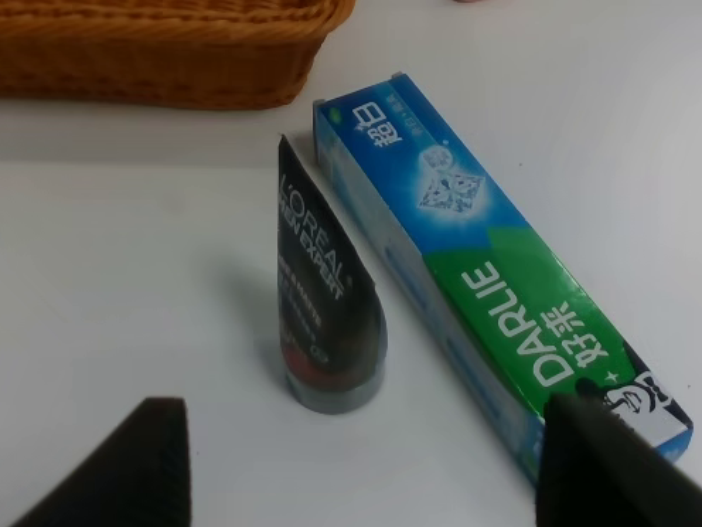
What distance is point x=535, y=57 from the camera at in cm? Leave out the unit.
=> 52.7
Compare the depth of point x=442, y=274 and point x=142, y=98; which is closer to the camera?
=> point x=442, y=274
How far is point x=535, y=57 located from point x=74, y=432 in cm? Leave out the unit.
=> 34.3
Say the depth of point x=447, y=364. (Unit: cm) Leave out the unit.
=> 40.9
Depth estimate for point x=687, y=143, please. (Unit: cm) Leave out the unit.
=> 48.6
